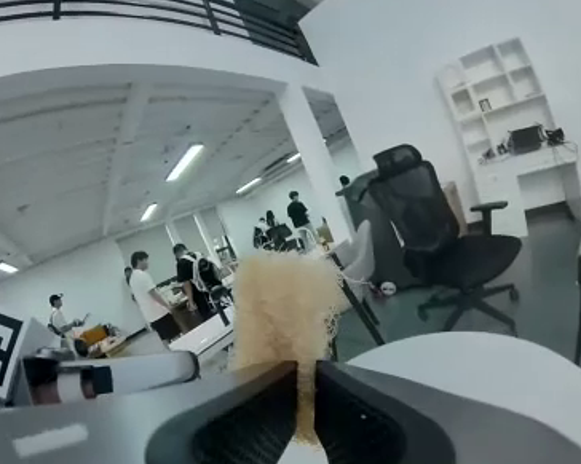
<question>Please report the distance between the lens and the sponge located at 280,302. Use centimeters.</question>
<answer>11 centimeters.</answer>
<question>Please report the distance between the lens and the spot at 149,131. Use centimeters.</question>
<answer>236 centimeters.</answer>
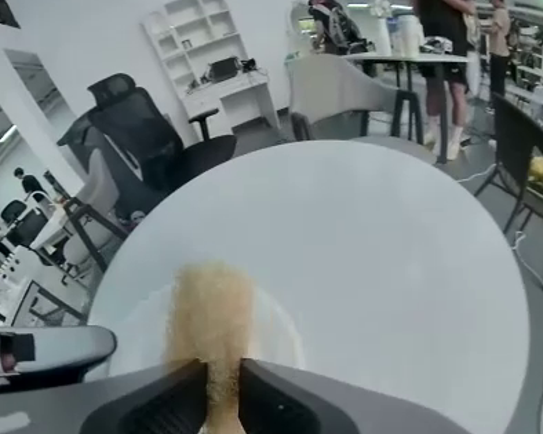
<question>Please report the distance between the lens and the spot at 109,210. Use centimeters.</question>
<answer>83 centimeters.</answer>
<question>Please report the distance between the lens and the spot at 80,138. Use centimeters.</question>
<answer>116 centimeters.</answer>
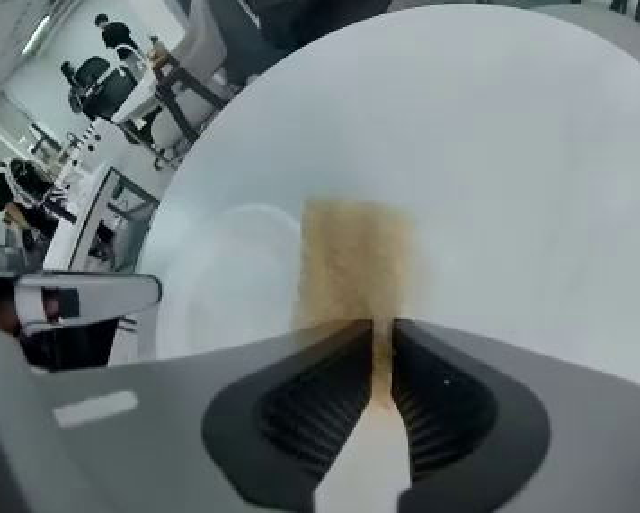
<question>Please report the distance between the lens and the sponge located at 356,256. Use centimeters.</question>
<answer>11 centimeters.</answer>
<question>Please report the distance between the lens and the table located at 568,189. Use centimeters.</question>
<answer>12 centimeters.</answer>
